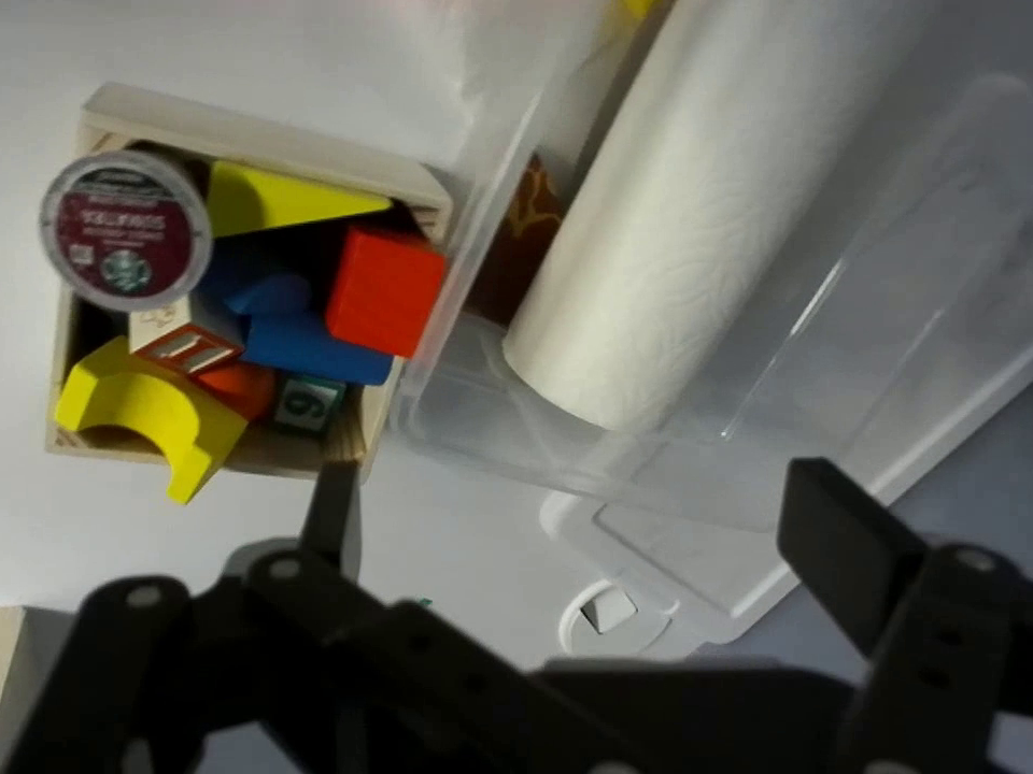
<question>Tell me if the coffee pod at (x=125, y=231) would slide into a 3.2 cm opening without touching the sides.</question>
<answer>No</answer>
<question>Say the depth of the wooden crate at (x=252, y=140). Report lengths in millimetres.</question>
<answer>Approx. 283 mm</answer>
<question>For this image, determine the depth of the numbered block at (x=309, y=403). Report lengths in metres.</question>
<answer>Approx. 0.351 m</answer>
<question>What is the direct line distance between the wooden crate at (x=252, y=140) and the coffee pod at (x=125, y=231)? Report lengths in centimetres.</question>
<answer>Approx. 6.6 cm</answer>
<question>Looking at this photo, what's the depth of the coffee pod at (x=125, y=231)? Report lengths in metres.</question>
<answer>Approx. 0.241 m</answer>
